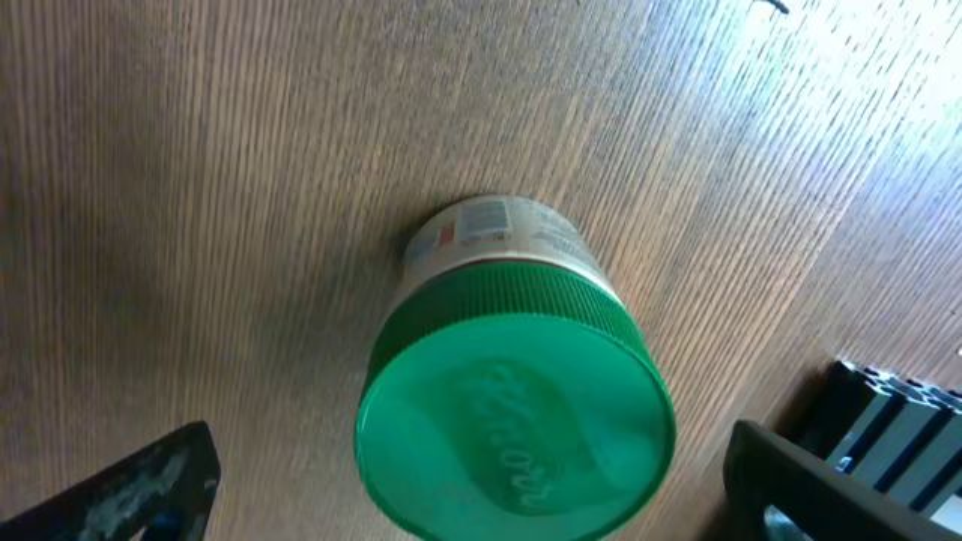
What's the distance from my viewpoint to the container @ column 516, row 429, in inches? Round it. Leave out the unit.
4
